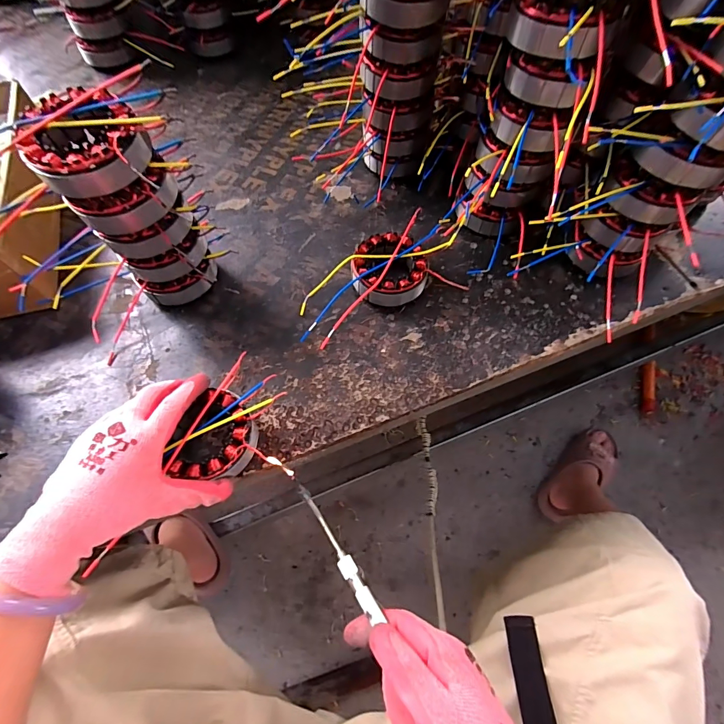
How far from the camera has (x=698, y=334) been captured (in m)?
0.851

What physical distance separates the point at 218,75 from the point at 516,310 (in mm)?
645

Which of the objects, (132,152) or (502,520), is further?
(502,520)

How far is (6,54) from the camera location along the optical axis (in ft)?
2.129

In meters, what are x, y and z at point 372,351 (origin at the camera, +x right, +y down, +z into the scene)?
(0.011, -0.012, 0.414)

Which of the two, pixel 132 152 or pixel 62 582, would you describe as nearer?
pixel 62 582

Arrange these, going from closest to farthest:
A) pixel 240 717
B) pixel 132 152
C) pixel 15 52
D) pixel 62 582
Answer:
1. pixel 62 582
2. pixel 132 152
3. pixel 240 717
4. pixel 15 52

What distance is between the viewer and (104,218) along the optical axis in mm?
317

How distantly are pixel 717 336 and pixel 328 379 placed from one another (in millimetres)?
1152

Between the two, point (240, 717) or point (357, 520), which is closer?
point (240, 717)

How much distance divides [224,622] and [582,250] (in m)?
0.868

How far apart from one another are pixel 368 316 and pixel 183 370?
0.211 m

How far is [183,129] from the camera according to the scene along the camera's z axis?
1.893 feet

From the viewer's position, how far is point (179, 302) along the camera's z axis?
0.423 m

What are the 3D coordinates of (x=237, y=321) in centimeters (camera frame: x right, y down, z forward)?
(-14.2, -4.6, 42.9)

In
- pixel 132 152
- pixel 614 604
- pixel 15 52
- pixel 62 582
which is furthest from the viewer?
pixel 15 52

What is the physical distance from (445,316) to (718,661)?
2.964 feet

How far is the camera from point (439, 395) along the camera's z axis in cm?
39.0

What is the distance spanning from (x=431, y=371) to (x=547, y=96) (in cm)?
27.4

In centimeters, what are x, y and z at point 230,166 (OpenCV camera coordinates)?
(-19.2, -28.6, 54.8)

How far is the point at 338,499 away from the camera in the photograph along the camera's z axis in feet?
2.821

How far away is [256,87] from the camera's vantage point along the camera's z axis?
2.069 feet

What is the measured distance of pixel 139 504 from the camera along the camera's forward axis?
28.0 centimetres
